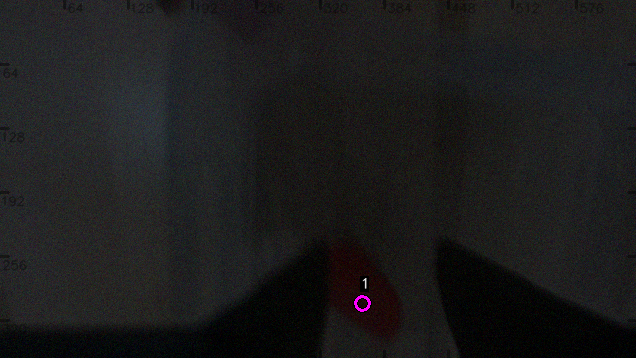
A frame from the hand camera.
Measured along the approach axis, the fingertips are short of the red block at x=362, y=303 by 2.3 cm.
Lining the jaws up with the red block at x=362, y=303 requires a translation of 0.5 cm to the left and 3.4 cm down.
